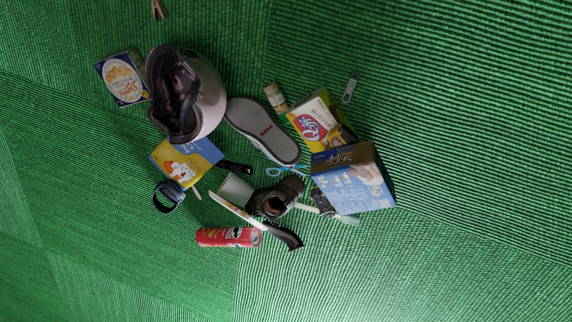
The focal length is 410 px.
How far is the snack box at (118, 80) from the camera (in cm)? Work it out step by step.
Opposite edges: (114, 54), (135, 103)
Real span across the line of sight ≈ 15.3 cm
Span in the image = √((135 − 114)² + (103 − 54)²) = 53 px
Distance = focal length × real span / span in the image = 410 × 15.3 / 53 = 118.4 cm
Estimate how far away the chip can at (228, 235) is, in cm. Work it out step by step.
Opposite edges: (195, 236), (262, 237)
Real span across the line of sight ≈ 22.8 cm
Span in the image = √((262 − 195)² + (237 − 236)²) = 67 px
Distance = focal length × real span / span in the image = 410 × 22.8 / 67 = 139.5 cm
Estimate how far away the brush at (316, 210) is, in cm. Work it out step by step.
Opposite edges: (293, 205), (359, 222)
Real span across the line of sight ≈ 20.4 cm
Span in the image = √((359 − 293)² + (222 − 205)²) = 68 px
Distance = focal length × real span / span in the image = 410 × 20.4 / 68 = 123.0 cm
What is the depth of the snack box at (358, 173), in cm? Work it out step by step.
Opposite edges: (316, 185), (386, 170)
Real span across the line of sight ≈ 17.7 cm
Span in the image = √((386 − 316)² + (185 − 170)²) = 72 px
Distance = focal length × real span / span in the image = 410 × 17.7 / 72 = 100.8 cm
